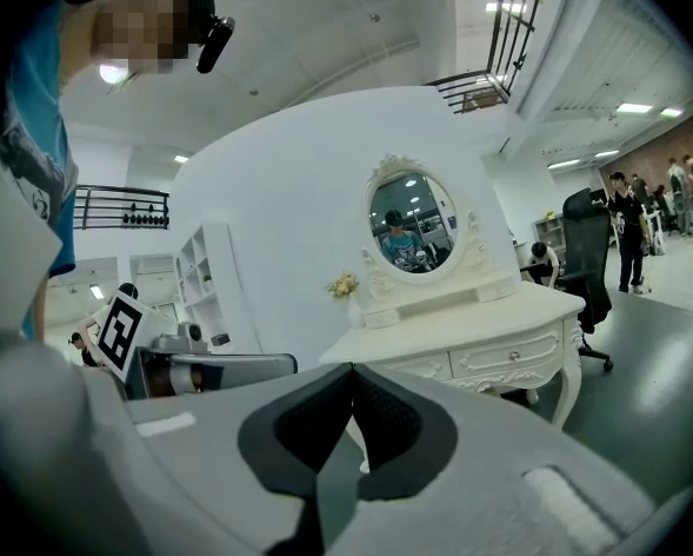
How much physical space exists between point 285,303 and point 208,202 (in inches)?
60.11

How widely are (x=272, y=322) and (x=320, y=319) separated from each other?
47.8cm

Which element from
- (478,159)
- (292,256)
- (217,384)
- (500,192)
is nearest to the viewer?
(217,384)

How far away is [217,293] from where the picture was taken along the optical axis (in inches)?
50.98

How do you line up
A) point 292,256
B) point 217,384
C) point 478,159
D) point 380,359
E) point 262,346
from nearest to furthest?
point 217,384, point 380,359, point 478,159, point 292,256, point 262,346

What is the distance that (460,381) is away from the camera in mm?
483

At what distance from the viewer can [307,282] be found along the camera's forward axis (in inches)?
45.85

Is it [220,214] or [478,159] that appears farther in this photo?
[220,214]

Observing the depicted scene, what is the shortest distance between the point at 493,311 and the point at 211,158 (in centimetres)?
287.4

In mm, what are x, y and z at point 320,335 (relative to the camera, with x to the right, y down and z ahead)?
(-175, 383, 1160)

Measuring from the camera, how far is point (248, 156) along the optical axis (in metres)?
1.323

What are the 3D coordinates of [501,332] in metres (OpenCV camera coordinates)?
(0.447, 0.159, 0.402)

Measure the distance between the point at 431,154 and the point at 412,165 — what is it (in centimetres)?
12.3

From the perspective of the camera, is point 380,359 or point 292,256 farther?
point 292,256

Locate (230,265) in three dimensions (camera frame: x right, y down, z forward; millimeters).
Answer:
(-1044, -111, 1447)

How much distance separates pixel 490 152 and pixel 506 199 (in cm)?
92.2

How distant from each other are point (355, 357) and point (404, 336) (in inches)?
7.98

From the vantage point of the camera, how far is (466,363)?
472mm

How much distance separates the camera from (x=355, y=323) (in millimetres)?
941

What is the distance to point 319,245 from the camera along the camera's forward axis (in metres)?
1.097

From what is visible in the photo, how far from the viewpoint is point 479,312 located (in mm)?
581

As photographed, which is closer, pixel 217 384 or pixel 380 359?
pixel 217 384

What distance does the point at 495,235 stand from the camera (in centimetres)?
69.1
